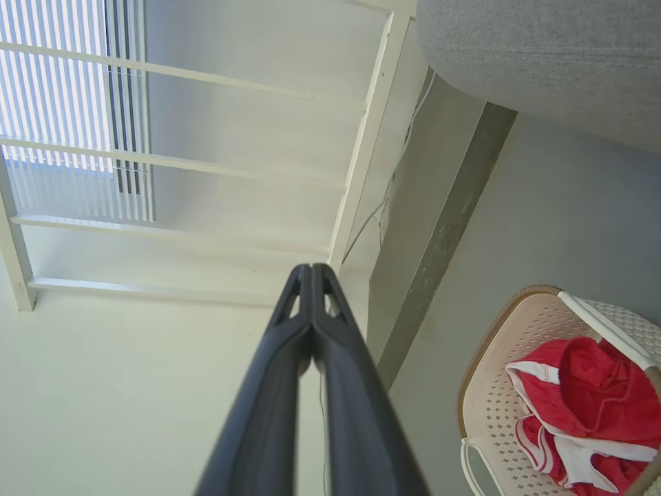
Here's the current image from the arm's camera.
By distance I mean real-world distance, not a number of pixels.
- Length of the straight line joining the point at (x=418, y=303) and the point at (x=269, y=229)?
- As the crow flies, the point at (x=418, y=303) to the point at (x=269, y=229) is 478 mm.
- Are the camera and the point at (x=568, y=271) more than 400 mm apart? Return a boolean.
- True
- Find the distance between the point at (x=269, y=229) and the camera.
- The camera's distance to the point at (x=269, y=229) comes out to 1028 mm.
